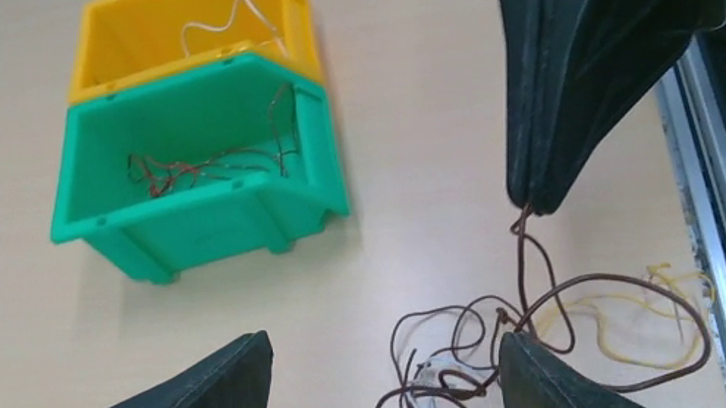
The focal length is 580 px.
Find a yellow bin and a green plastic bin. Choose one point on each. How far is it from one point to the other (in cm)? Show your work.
Yellow bin: at (145, 34), depth ~ 48.5 cm
Green plastic bin: at (236, 110), depth ~ 43.1 cm
Offset in the image plane ~ 12.5 cm
Depth offset = 48.5 - 43.1 = 5.4 cm
Straight-line distance = sqrt(offset in the image plane**2 + depth offset**2) = sqrt(12.5**2 + 5.4**2) = 13.6 cm
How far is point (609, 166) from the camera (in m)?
0.400
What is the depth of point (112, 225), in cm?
34.8
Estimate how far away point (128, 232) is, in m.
0.362
